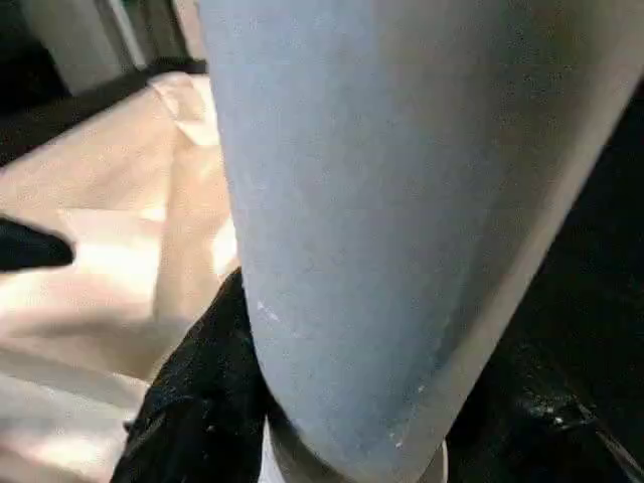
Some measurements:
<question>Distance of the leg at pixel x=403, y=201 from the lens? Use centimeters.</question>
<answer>About 4.5 cm.</answer>
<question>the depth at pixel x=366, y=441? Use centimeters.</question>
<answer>About 7.3 cm.</answer>
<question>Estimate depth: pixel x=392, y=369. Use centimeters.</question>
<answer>About 6.2 cm.</answer>
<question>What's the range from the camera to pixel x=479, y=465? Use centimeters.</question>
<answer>About 7.6 cm.</answer>
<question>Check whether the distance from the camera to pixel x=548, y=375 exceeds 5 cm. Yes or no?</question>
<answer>Yes.</answer>
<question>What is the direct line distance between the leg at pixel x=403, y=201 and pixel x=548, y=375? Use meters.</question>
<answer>About 0.048 m.</answer>
